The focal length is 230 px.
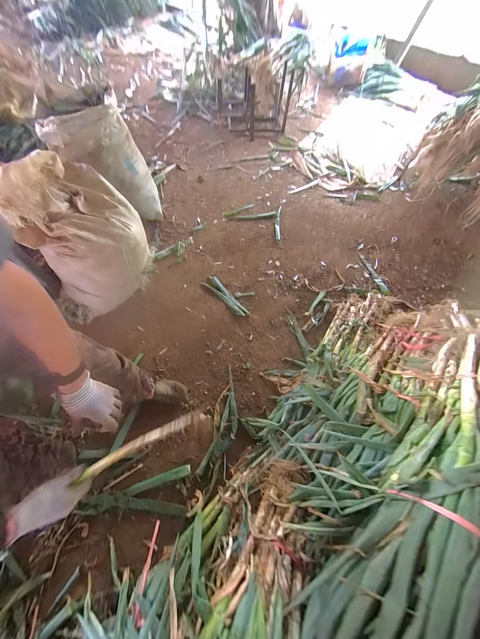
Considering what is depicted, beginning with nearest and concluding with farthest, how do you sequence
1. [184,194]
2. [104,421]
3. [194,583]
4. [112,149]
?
[104,421] → [194,583] → [112,149] → [184,194]

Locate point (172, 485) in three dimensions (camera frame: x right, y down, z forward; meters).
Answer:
(-0.292, 0.711, 1.015)

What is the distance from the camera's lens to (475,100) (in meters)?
1.738

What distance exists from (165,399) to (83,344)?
23.85 inches

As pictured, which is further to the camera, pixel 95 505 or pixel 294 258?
pixel 294 258

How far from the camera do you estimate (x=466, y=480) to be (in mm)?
516

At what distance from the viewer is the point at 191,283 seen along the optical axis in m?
1.465

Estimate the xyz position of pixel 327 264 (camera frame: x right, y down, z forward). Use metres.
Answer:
(0.593, -0.382, 1.593)

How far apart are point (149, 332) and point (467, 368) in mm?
1327

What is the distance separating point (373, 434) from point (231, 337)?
0.772 meters

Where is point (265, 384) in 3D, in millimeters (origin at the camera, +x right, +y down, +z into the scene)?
(133, 335, 1220)

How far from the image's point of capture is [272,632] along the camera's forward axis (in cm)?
54.2

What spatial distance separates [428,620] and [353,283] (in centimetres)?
140.2

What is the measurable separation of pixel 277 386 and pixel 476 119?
2.275 metres

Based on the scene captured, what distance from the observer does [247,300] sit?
1434mm

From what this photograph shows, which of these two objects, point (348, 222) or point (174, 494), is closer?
point (174, 494)

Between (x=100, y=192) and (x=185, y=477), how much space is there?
4.343 feet

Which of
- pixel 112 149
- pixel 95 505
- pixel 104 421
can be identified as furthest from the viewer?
pixel 112 149

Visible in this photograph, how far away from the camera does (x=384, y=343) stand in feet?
3.476

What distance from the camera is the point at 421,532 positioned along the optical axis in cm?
51.2

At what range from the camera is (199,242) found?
160.3 cm

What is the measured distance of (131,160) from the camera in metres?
1.361
